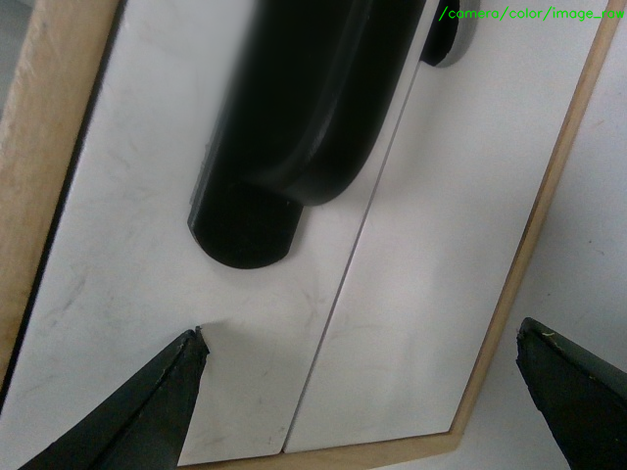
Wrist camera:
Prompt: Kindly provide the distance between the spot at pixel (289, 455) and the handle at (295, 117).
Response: About 10.9 cm apart.

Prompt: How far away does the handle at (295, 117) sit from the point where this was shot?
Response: Approximately 9.2 cm.

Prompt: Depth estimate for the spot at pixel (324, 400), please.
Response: Close to 13.4 cm.

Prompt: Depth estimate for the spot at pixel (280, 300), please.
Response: The depth is 11.3 cm.

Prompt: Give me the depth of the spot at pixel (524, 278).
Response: I'd say 19.4 cm.

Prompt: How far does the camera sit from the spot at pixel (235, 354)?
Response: Depth: 10.9 cm.

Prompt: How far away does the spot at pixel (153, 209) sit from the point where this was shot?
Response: Its depth is about 8.8 cm.

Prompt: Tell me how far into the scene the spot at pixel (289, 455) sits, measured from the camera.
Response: The spot at pixel (289, 455) sits about 13.2 cm away.

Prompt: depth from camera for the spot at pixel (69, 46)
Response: I'd estimate 7.2 cm.

